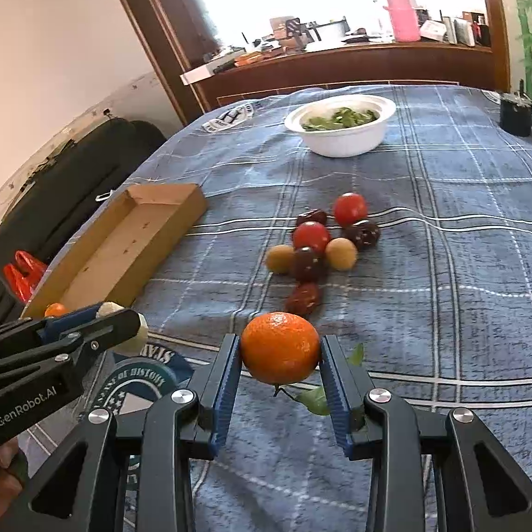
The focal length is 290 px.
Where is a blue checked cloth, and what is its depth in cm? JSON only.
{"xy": [496, 296], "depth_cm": 16.7}
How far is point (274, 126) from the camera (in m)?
0.495
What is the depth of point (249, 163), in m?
0.412
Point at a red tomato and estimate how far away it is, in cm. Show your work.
Position in the image: (349, 207)
Endpoints: (334, 215), (365, 201)
Apparent size = sqrt((365 - 334)^2 + (215 - 201)^2) = 34 px
Physical size ≈ 3.1 cm
Depth = focal length * physical size / apparent size = 290 * 3.1 / 34 = 26.4 cm
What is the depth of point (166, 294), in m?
0.281
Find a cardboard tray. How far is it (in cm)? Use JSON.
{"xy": [109, 264], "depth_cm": 36.1}
